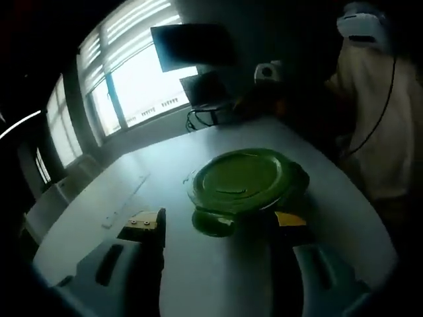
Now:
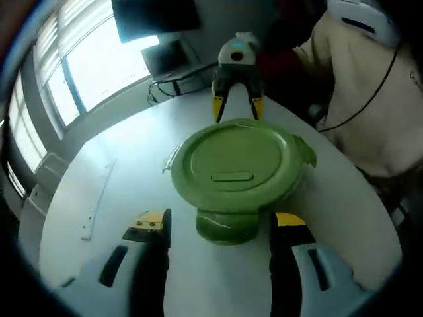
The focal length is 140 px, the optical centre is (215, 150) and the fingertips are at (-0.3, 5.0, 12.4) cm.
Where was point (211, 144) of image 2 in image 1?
[223, 167]
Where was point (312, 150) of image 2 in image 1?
[305, 172]
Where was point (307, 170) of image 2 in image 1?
[310, 193]
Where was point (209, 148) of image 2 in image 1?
[218, 170]
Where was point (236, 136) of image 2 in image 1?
[241, 161]
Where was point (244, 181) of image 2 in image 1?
[237, 193]
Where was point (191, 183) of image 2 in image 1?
[198, 192]
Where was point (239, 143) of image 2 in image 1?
[244, 167]
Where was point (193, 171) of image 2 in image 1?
[204, 185]
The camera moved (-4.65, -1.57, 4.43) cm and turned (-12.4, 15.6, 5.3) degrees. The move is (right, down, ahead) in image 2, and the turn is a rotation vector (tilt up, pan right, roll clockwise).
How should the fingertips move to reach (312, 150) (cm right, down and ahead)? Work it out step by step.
Same point in image 1: (305, 172)
Lens distortion: large, but it mostly cancels out here
Corrected for the turn = (305, 172) rotated by (12.4, -15.6, -5.3) degrees = (258, 135)
Parallax in x = 258 - 312 = -54 px
Pixels from centre = 258 - 215 = 43 px
Depth = (focal length * move right - pixels from centre * move ahead) / parallax = (140 * (-4.65) - 43 * 4.43) / (-54) = (-651 - 190.49) / (-54) = -841.49 / (-54) = 15.6 cm
Right of the camera: about 13.0 cm
Down from the camera: about 0.0 cm
Offset = (right, down, depth) - fingertips = (13.0, 0.0, 15.6) - (-0.3, 5.0, 12.4) = (13.3, -5.0, 3.2) cm
Between the fingers? no
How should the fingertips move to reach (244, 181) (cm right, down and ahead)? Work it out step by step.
Same point in image 1: (237, 193)
Lens distortion: small
Corrected for the turn = (237, 193) rotated by (12.4, -15.6, -5.3) degrees = (201, 161)
Parallax in x = 201 - 244 = -43 px
Pixels from centre = 201 - 215 = -14 px
Depth = (focal length * move right - pixels from centre * move ahead) / parallax = (140 * (-4.65) - (-14) * 4.43) / (-43) = (-651 - (-62.02)) / (-43) = -588.98 / (-43) = 13.7 cm
Right of the camera: about 2.9 cm
Down from the camera: about 3.2 cm
Offset = (right, down, depth) - fingertips = (2.9, 3.2, 13.7) - (-0.3, 5.0, 12.4) = (3.2, -1.8, 1.3) cm
Between the fingers? no
